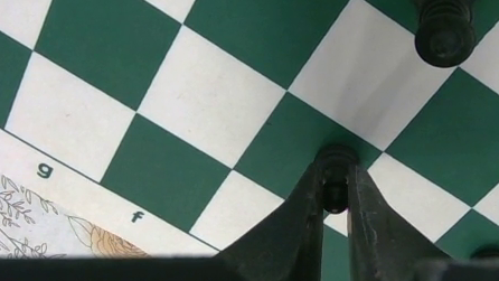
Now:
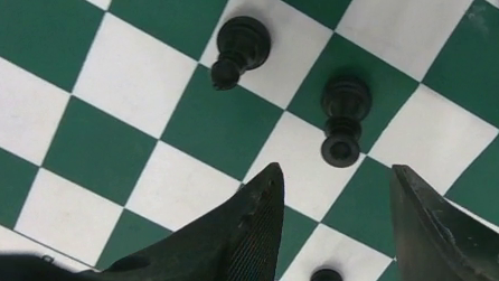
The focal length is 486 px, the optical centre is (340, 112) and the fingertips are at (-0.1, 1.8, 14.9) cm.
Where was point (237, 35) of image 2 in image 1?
out of view
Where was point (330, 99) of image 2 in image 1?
out of view
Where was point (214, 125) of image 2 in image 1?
[256, 9]
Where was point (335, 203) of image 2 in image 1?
[408, 126]
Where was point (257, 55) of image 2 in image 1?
out of view
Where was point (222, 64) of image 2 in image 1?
out of view
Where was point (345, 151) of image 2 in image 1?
[447, 44]
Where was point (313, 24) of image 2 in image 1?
out of view
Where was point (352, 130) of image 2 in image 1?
[459, 14]
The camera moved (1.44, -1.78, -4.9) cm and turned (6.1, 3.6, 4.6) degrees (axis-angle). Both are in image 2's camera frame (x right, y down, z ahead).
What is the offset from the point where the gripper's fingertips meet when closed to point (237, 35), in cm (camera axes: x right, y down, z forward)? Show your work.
Match in image 1: out of view, so can't triangulate
Estimated depth ≈ 16.6 cm
Right of the camera = (x - centre x) * depth / focal length = (237 - 340) * 16.6 / 486 = -3.5 cm
Down from the camera = (y - centre y) * depth / focal length = (35 - 112) * 16.6 / 486 = -2.6 cm
From the fingertips = (right, down, depth) - fingertips = (-3.5, -2.6, 16.6) - (-0.1, 1.8, 14.9) = (-3.4, -4.4, 1.7) cm
Is that point where the fingertips would close? no
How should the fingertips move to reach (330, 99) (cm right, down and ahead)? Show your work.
Match in image 1: out of view, so can't triangulate
Estimated depth ≈ 17.6 cm
Right of the camera = (x - centre x) * depth / focal length = (330 - 340) * 17.6 / 486 = -0.4 cm
Down from the camera = (y - centre y) * depth / focal length = (99 - 112) * 17.6 / 486 = -0.5 cm
From the fingertips = (right, down, depth) - fingertips = (-0.4, -0.5, 17.6) - (-0.1, 1.8, 14.9) = (-0.3, -2.3, 2.7) cm
Is that point where the fingertips would close? no
